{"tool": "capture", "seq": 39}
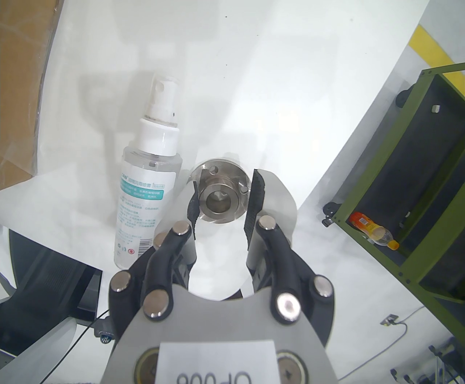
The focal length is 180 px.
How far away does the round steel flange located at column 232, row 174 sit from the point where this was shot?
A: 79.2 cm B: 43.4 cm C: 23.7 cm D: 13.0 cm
D

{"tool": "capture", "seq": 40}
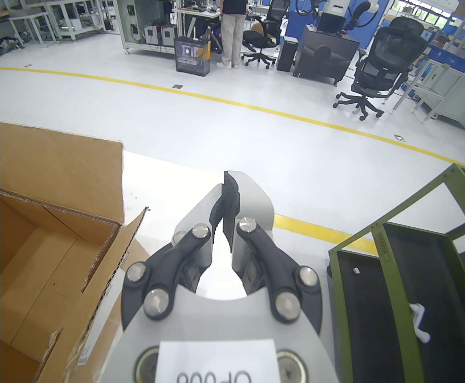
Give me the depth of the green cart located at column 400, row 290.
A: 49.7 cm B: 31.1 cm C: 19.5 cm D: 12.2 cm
A

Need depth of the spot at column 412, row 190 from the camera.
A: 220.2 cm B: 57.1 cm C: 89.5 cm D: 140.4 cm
D

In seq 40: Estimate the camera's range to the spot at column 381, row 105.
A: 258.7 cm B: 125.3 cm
A

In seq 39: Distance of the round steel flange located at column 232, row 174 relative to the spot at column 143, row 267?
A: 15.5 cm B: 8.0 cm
B

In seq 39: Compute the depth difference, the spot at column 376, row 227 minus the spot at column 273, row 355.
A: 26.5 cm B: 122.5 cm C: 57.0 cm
C

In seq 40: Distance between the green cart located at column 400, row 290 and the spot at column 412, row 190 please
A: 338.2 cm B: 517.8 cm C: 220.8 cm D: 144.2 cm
D

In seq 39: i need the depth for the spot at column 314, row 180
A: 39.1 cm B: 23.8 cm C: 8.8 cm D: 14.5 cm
D

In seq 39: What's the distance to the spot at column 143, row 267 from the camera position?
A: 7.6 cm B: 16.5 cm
A

